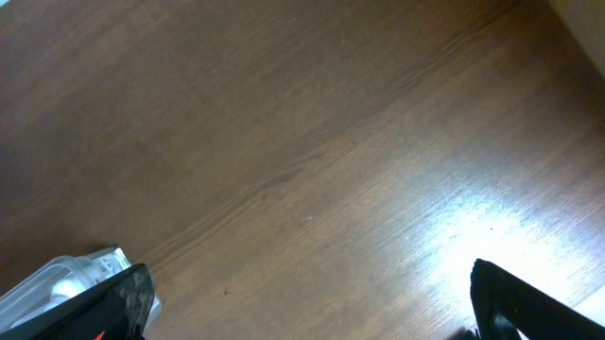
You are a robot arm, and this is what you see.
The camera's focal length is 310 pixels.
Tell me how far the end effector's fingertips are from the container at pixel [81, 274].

33.7 centimetres.

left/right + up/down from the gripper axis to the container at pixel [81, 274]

Left by 23.5 centimetres and down by 16.7 centimetres.

